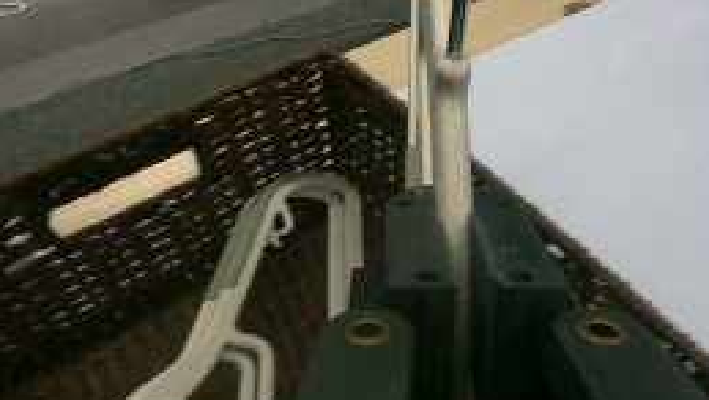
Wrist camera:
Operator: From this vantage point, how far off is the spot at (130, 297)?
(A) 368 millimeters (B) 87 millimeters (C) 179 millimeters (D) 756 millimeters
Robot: (A)
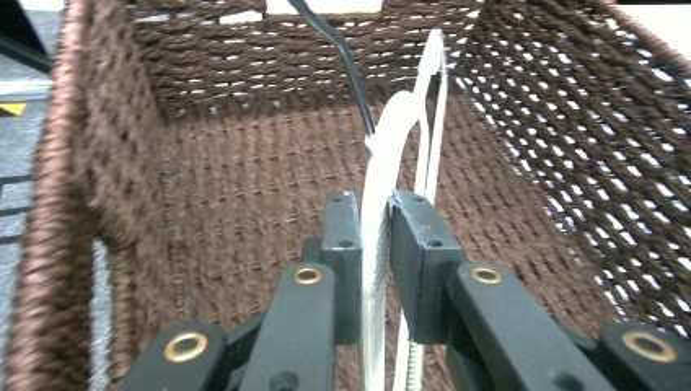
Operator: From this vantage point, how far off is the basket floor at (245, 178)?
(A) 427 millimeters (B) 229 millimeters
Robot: (B)
